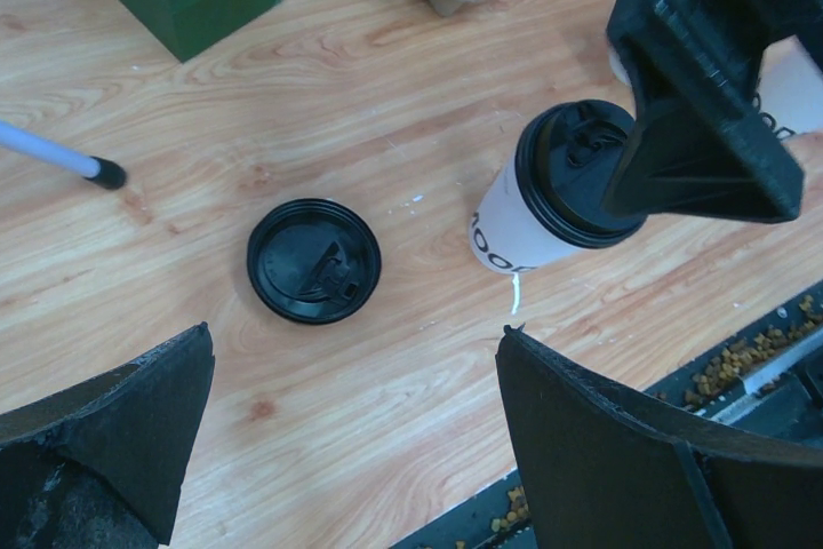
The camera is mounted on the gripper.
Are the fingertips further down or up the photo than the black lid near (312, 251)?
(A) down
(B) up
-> (A)
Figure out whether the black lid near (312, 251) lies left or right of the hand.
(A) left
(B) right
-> (A)
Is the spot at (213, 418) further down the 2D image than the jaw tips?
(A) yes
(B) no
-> (A)
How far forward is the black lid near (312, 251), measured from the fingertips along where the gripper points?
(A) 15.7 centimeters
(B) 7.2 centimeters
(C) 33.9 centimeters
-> (A)
